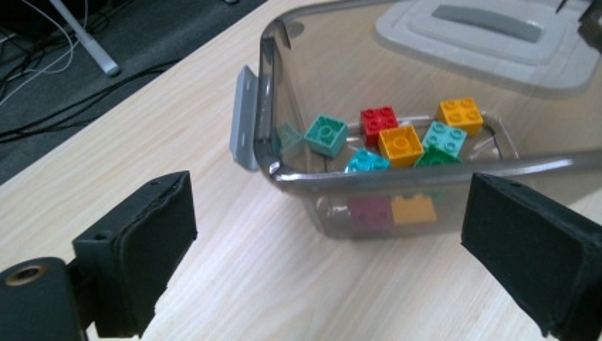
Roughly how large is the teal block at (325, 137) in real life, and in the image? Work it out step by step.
Actual size: about 3.7 cm
Edge pixels: (318, 152), (334, 119)
Size in pixels = sqrt((334 - 318)^2 + (152 - 119)^2) = 37 px
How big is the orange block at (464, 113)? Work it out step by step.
Actual size: about 4.1 cm
Edge pixels: (442, 102), (483, 123)
Size in pixels = sqrt((483 - 442)^2 + (123 - 102)^2) = 46 px
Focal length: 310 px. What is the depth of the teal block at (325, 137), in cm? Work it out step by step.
Depth = focal length * actual size / size in pixels = 310 * 3.7 / 37 = 31.0 cm
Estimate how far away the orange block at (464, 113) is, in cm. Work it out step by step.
Depth = focal length * actual size / size in pixels = 310 * 4.1 / 46 = 27.6 cm
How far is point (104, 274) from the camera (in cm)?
6.1
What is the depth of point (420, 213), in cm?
20.7
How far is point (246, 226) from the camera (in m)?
0.29
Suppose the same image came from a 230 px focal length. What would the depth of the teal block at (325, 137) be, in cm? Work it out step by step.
Depth = focal length * actual size / size in pixels = 230 * 3.7 / 37 = 23.0 cm
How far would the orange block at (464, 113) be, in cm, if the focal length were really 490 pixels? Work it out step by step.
Depth = focal length * actual size / size in pixels = 490 * 4.1 / 46 = 43.7 cm
